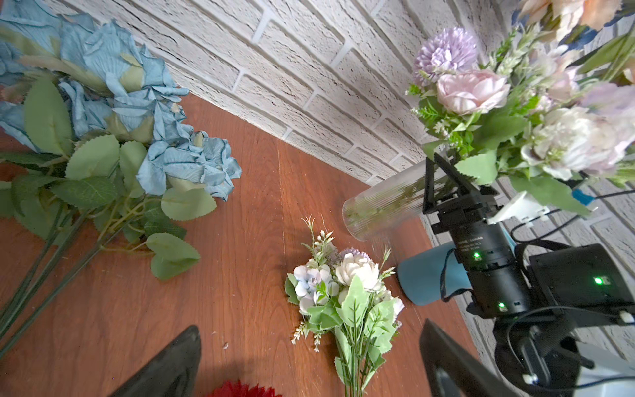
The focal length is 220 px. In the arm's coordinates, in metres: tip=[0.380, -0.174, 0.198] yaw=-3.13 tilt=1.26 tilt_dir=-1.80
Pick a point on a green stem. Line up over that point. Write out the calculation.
Green stem: at (104, 240)
Spot straight below the gripper: (189, 380)
Offset right in the image ≈ -0.107 m
Offset up in the image ≈ 0.086 m
Image right, in the arm's axes = (cos(yaw), sin(yaw)) = (cos(-3.13), sin(-3.13)) = (-1.000, -0.012)
Image up, in the arm's axes = (-sin(yaw), cos(yaw)) = (0.012, -1.000)
Move = offset right × image right + offset up × image up = -0.107 × (-1.000, -0.012) + 0.086 × (0.012, -1.000) = (0.108, -0.085) m
New position = tip + move = (0.380, -0.174) + (0.108, -0.085) = (0.488, -0.259) m
Distance to move = √(0.108² + (-0.085)²) = 0.137 m
Lined up before the move (within 0.02 m)? 0.137 ≥ 0.02, so no
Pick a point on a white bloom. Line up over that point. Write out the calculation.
White bloom: at (356, 265)
Spot straight below the gripper: (189, 380)
Offset right in the image ≈ 0.131 m
Offset up in the image ≈ 0.103 m
Image right, in the arm's axes = (cos(yaw), sin(yaw)) = (cos(-3.13), sin(-3.13)) = (-1.000, -0.012)
Image up, in the arm's axes = (-sin(yaw), cos(yaw)) = (0.012, -1.000)
Move = offset right × image right + offset up × image up = 0.131 × (-1.000, -0.012) + 0.103 × (0.012, -1.000) = (-0.130, -0.105) m
New position = tip + move = (0.380, -0.174) + (-0.130, -0.105) = (0.250, -0.279) m
Distance to move = √((-0.130)² + (-0.105)²) = 0.167 m
Lined up before the move (within 0.02 m)? 0.167 ≥ 0.02, so no
